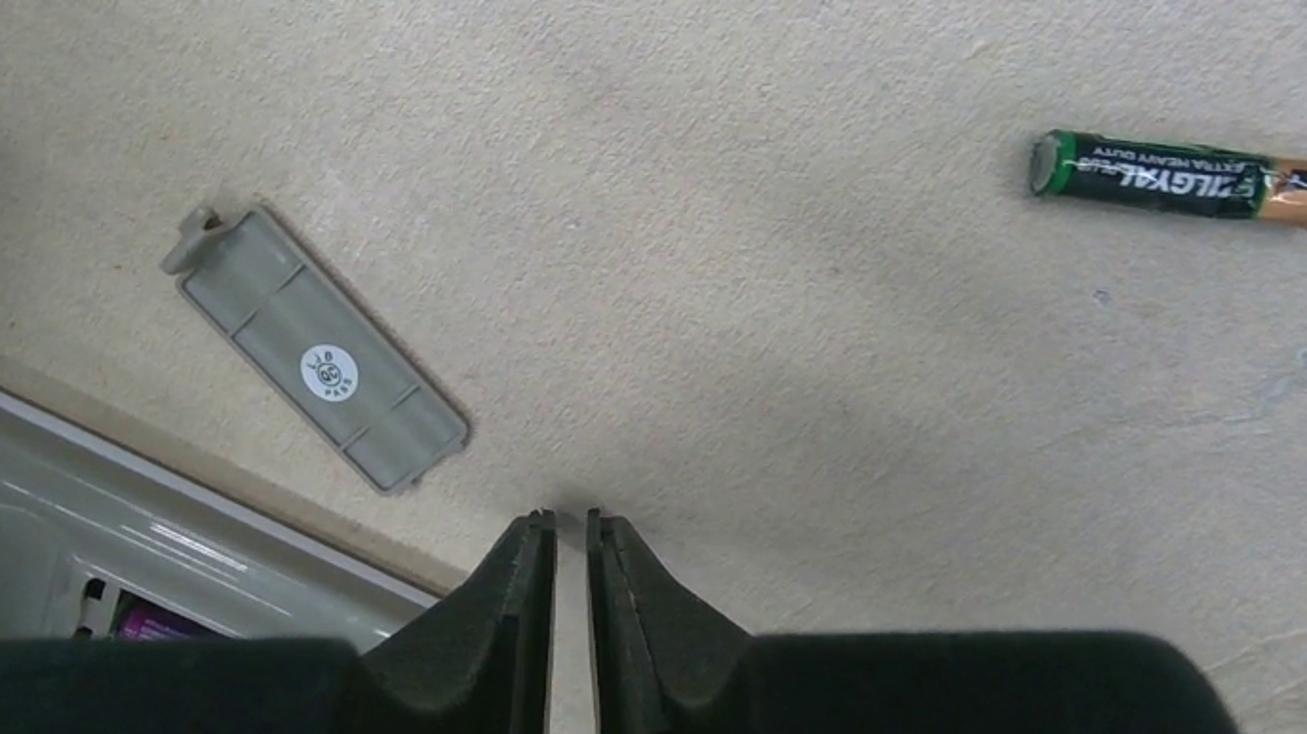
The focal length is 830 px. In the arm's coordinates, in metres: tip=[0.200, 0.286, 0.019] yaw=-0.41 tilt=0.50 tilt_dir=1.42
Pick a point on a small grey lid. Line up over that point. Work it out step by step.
Small grey lid: at (278, 309)
Going straight down, the gripper lands at: (578, 493)
Error right in the picture ≈ -0.054 m
Error up in the picture ≈ 0.036 m
Picture right, in the arm's axes = (cos(yaw), sin(yaw)) = (cos(-0.41), sin(-0.41)) = (0.917, -0.399)
Picture up, in the arm's axes = (-sin(yaw), cos(yaw)) = (0.399, 0.917)
Move = error right · picture right + error up · picture up = -0.054 · (0.917, -0.399) + 0.036 · (0.399, 0.917) = (-0.035, 0.055) m
New position = tip + move = (0.200, 0.286) + (-0.035, 0.055) = (0.165, 0.341) m
Distance to move = √((-0.035)² + 0.055²) = 0.065 m
Lined up already (within 0.02 m)? 0.065 ≥ 0.02, so no
